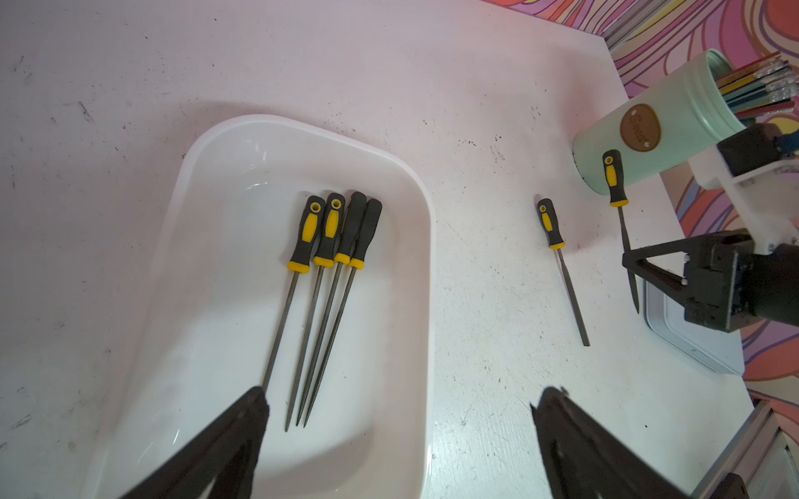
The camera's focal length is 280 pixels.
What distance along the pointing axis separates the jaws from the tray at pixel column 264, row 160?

approximately 15.9 cm

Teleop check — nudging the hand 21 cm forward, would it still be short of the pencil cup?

yes

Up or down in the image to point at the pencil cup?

up

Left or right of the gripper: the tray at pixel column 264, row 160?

left

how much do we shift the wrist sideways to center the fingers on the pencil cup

32.2 cm right

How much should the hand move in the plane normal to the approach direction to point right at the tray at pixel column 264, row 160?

10.5 cm left; 4.6 cm up

